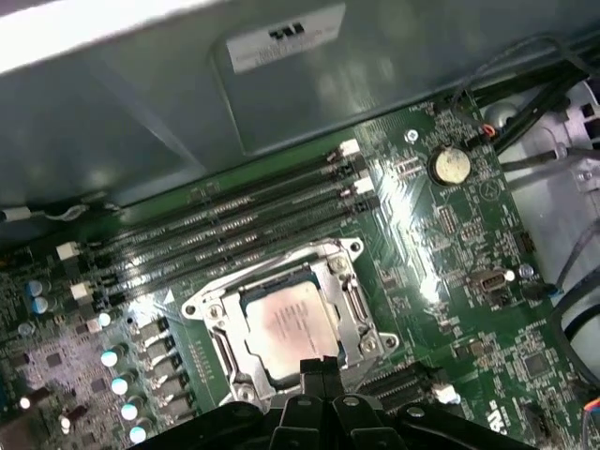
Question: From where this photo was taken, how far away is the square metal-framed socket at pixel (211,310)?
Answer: 193 mm

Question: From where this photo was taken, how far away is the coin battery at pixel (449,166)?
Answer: 203 mm

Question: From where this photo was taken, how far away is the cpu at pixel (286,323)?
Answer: 192 mm

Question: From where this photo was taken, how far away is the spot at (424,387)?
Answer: 196 mm

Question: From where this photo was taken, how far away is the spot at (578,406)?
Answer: 210 mm

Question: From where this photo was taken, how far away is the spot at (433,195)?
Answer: 208 mm

